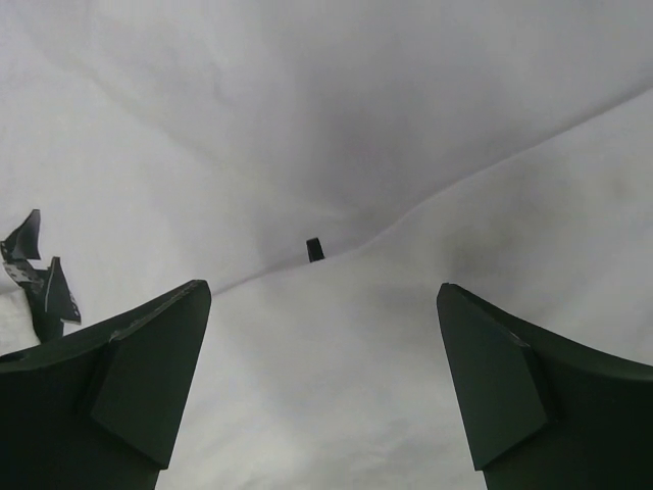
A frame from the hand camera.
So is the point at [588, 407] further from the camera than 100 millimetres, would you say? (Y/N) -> N
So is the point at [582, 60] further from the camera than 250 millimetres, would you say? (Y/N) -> N
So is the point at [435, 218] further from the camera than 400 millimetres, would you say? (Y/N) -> N
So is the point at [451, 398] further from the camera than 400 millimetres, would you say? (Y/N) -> N
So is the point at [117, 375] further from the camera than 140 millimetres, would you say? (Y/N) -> N
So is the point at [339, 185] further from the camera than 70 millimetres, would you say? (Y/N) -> Y
